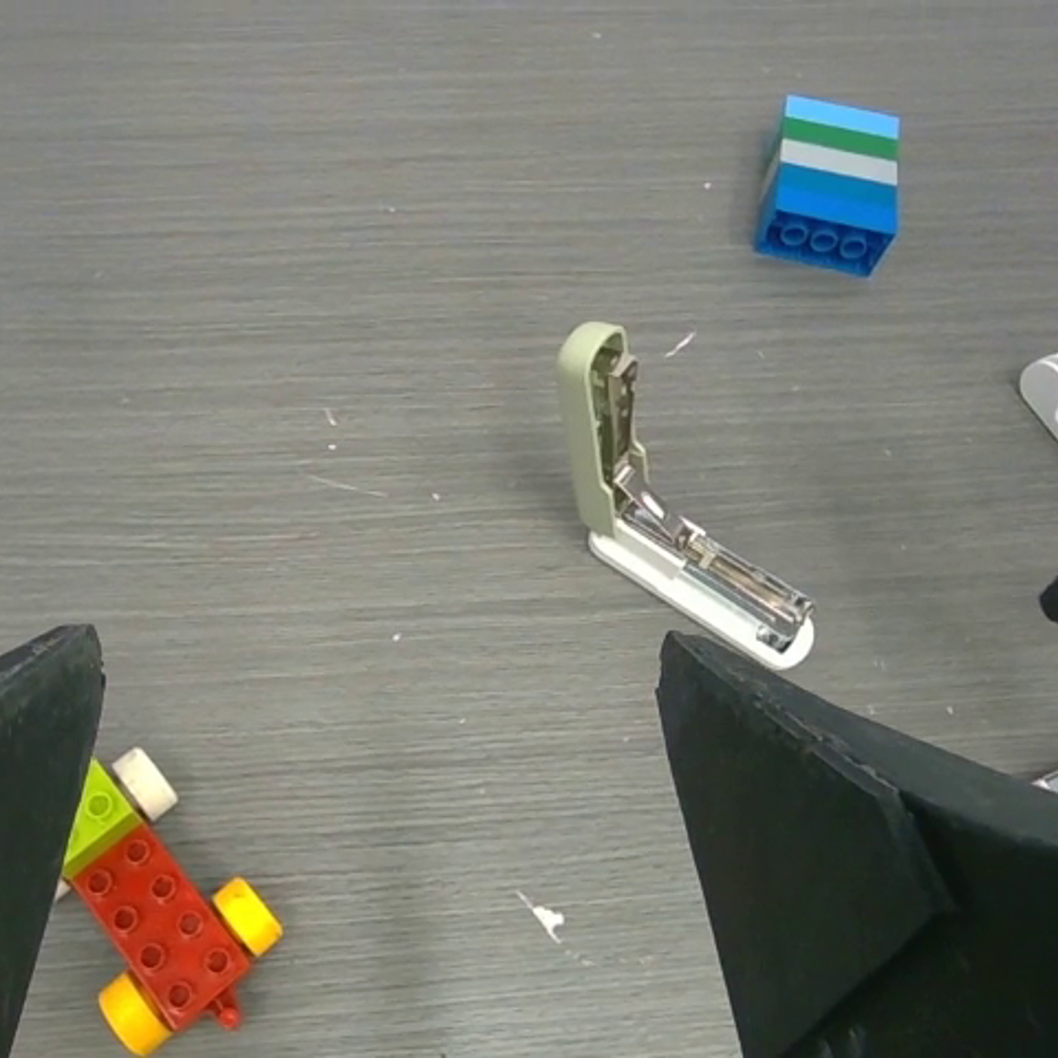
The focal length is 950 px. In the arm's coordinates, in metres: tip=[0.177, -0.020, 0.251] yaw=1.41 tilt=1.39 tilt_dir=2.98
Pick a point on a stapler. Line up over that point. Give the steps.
Stapler: at (748, 607)
Spot straight below the gripper: (365, 895)
Gap right in the image ≈ 0.158 m
Gap up in the image ≈ 0.112 m
Image right, in the arm's axes = (cos(yaw), sin(yaw)) = (cos(1.41), sin(1.41)) = (0.160, 0.987)
Image up, in the arm's axes = (-sin(yaw), cos(yaw)) = (-0.987, 0.160)
Move = gap right * image right + gap up * image up = 0.158 * (0.160, 0.987) + 0.112 * (-0.987, 0.160) = (-0.085, 0.174) m
New position = tip + move = (0.177, -0.020) + (-0.085, 0.174) = (0.092, 0.154) m
Distance to move = sqrt((-0.085)^2 + 0.174^2) = 0.194 m
Lined up before moving (within 0.02 m)? 0.194 >= 0.02, so no
